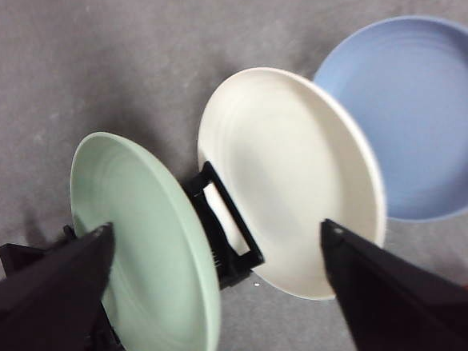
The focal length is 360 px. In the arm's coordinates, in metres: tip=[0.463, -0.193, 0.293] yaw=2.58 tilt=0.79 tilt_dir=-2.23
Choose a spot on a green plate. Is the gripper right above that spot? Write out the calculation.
Green plate: at (161, 298)
Where the gripper would land: (205, 278)
Error right in the image ~ -0.029 m
Error up in the image ~ -0.005 m
Image right, in the arm's axes = (cos(yaw), sin(yaw)) = (cos(2.58), sin(2.58)) = (-0.846, 0.533)
Image up, in the arm's axes = (-sin(yaw), cos(yaw)) = (-0.533, -0.846)
Move = error right * image right + error up * image up = -0.029 * (-0.846, 0.533) + (-0.005) * (-0.533, -0.846) = (0.027, -0.011) m
New position = tip + move = (0.463, -0.193) + (0.027, -0.011) = (0.490, -0.204) m
Length of the move = sqrt(0.027**2 + (-0.011)**2) = 0.029 m
Lined up (within 0.02 m)? 0.029 >= 0.02, so no
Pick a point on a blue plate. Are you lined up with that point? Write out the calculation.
Blue plate: at (398, 73)
Where the gripper would land: (205, 278)
Error right in the image ~ 0.197 m
Error up in the image ~ 0.207 m
Image right, in the arm's axes = (cos(yaw), sin(yaw)) = (cos(2.58), sin(2.58)) = (-0.846, 0.533)
Image up, in the arm's axes = (-sin(yaw), cos(yaw)) = (-0.533, -0.846)
Move = error right * image right + error up * image up = 0.197 * (-0.846, 0.533) + 0.207 * (-0.533, -0.846) = (-0.277, -0.070) m
New position = tip + move = (0.463, -0.193) + (-0.277, -0.070) = (0.186, -0.263) m
Length of the move = sqrt((-0.277)**2 + (-0.070)**2) = 0.286 m
Lined up (within 0.02 m)? 0.286 >= 0.02, so no
